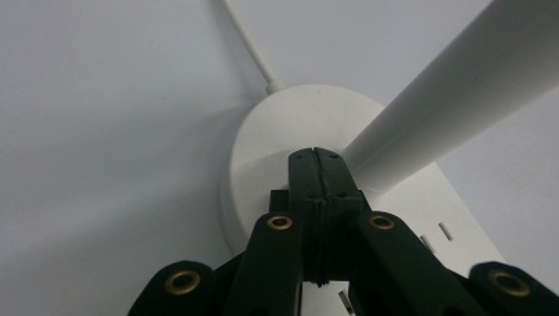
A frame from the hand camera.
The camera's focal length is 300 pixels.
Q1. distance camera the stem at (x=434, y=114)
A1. 7.4 centimetres

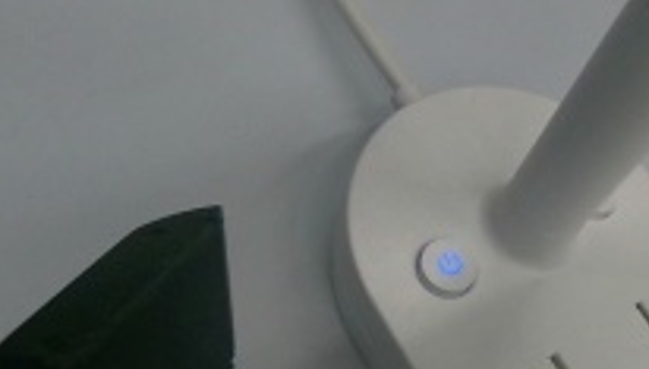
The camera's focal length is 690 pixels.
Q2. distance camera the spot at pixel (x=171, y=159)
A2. 21.6 centimetres

